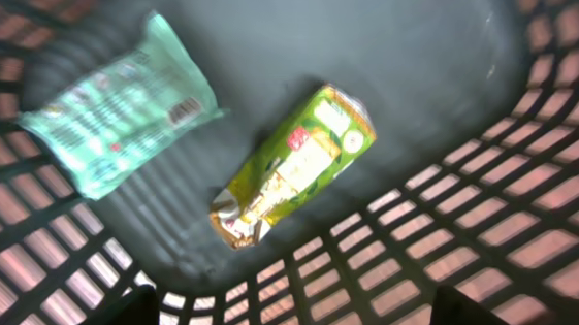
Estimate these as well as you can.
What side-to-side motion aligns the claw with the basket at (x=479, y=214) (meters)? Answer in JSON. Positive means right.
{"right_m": 0.114}
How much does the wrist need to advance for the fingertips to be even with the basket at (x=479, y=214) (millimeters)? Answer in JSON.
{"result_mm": 101}
